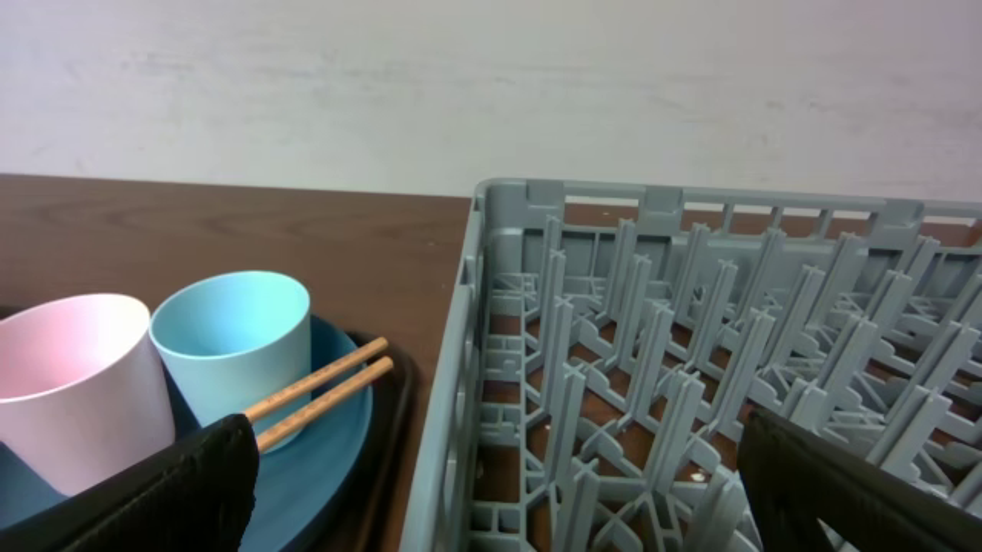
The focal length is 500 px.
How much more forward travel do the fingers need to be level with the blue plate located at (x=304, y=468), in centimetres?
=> About 13.2 cm along the axis.
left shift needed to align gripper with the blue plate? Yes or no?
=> yes
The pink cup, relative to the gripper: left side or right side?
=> It's left for the pink cup.
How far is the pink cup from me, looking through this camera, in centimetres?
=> About 22.1 cm from the camera.
